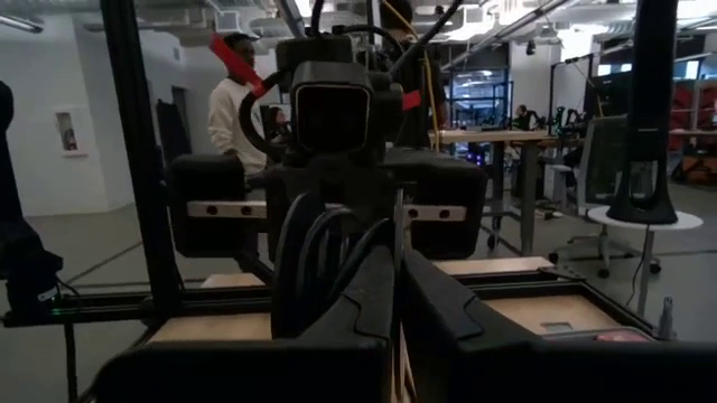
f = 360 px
Q1. what depth is the point at column 560, row 217 at
A) 3.7 m
B) 7.1 m
A1. A

Q2. Estimate the depth separation of the point at column 584, row 242 relative to the point at column 634, row 96.
A) 1.4 m
B) 0.3 m
C) 0.5 m
D) 0.8 m
A2. A

Q3. Give the depth of the point at column 679, row 301 relative to the camera.
A) 4.9 m
B) 2.0 m
C) 7.7 m
D) 3.2 m
A3. B

